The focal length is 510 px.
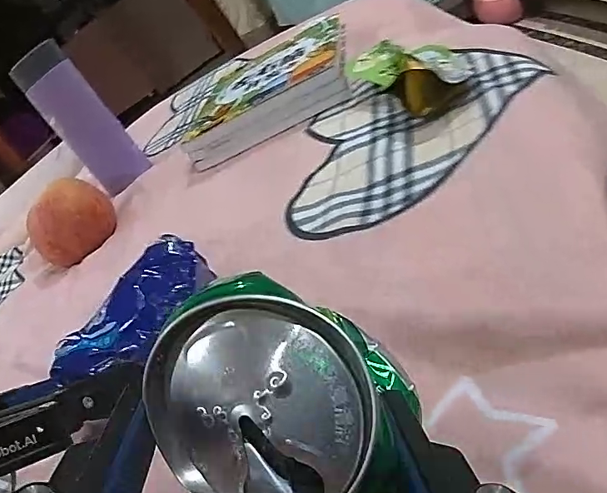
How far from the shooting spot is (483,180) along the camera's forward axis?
0.784ft

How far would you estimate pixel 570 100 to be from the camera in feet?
0.84

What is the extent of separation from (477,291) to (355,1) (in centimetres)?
53.3

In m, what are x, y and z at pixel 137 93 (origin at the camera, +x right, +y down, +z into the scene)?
(-1.254, -1.187, 3.683)

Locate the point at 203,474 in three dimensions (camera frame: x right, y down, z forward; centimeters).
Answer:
(-2.1, 4.9, 10.2)

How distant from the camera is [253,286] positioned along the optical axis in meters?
0.12

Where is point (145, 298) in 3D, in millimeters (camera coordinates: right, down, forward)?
(-81, 27, 255)

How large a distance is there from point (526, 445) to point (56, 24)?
3.97m

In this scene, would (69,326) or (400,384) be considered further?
(69,326)

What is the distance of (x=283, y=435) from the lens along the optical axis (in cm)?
10.2

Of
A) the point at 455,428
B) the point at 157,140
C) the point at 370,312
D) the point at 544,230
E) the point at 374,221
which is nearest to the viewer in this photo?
the point at 455,428

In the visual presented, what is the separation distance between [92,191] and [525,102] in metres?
0.40

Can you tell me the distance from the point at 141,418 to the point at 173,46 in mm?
3900

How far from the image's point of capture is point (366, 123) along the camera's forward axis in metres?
0.35

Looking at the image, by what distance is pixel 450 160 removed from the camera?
26.6cm

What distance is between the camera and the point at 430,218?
0.795ft

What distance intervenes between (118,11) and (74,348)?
3.77 meters

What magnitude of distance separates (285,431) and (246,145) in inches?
14.22

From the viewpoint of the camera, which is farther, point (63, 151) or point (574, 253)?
point (63, 151)

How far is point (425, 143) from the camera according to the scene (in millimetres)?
294

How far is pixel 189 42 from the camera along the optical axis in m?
3.57

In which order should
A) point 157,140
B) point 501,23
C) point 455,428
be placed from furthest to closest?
1. point 501,23
2. point 157,140
3. point 455,428
